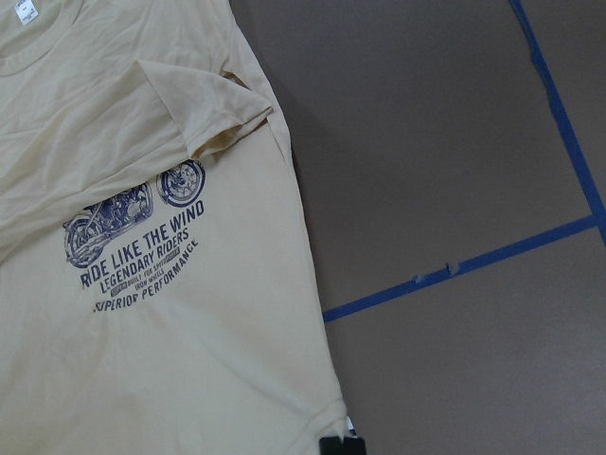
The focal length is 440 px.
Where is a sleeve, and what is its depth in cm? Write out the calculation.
Location: (161, 116)
Edges: (90, 93), (136, 184)
Apparent size = sqrt((136 - 90)^2 + (184 - 93)^2) = 102 px
True size: about 10.4 cm
Distance = focal length * true size / apparent size = 440 * 10.4 / 102 = 44.9 cm
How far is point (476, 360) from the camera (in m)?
0.379
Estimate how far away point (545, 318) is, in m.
0.364
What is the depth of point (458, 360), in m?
0.383
